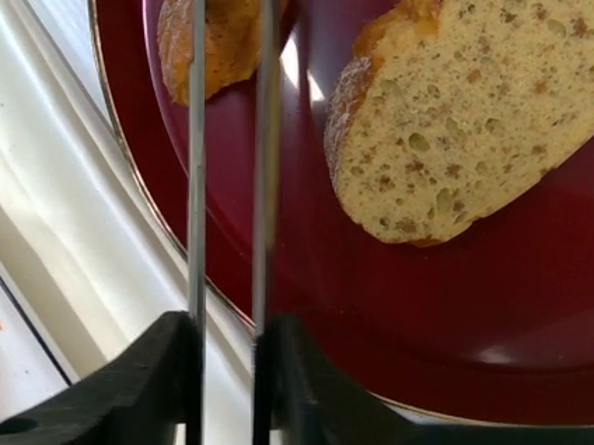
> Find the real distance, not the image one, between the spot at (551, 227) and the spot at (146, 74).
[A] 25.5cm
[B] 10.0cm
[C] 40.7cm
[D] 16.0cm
[D]
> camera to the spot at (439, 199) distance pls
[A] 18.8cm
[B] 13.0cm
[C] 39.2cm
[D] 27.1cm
[A]
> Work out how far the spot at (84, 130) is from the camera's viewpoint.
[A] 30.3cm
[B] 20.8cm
[B]
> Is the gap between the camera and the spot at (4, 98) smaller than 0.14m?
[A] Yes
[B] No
[B]
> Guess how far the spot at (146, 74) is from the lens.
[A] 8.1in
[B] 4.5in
[A]
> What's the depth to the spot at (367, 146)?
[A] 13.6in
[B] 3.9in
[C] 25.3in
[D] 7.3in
[D]
